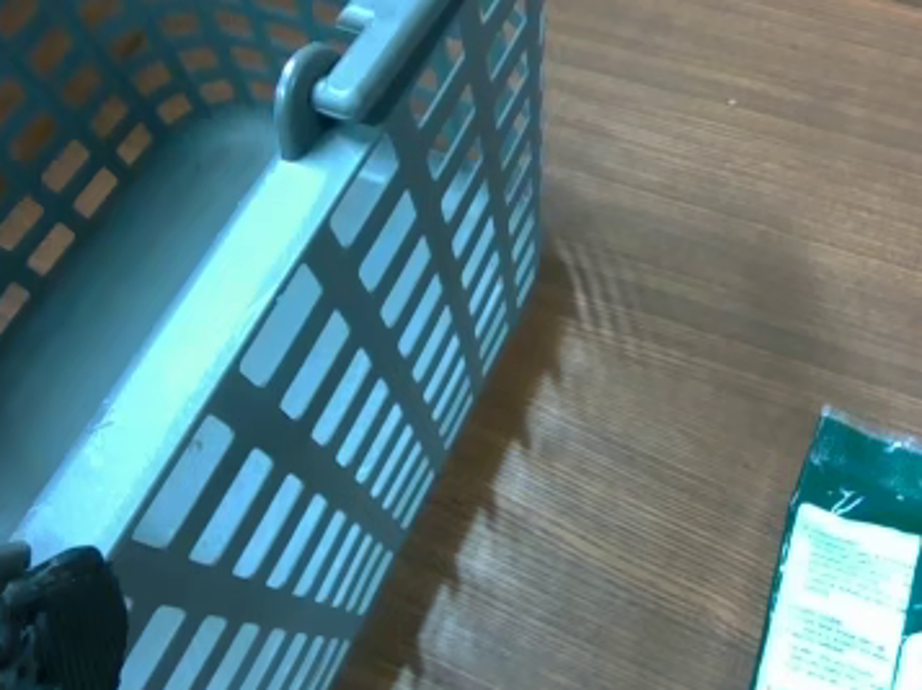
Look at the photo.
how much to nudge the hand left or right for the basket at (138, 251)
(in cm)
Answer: left by 22.4
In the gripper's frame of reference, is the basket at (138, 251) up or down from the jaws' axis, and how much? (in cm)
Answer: down by 9.9
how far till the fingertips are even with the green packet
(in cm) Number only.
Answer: 21.0
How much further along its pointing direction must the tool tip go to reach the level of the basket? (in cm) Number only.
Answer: 33.2
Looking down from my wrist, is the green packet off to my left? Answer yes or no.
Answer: no
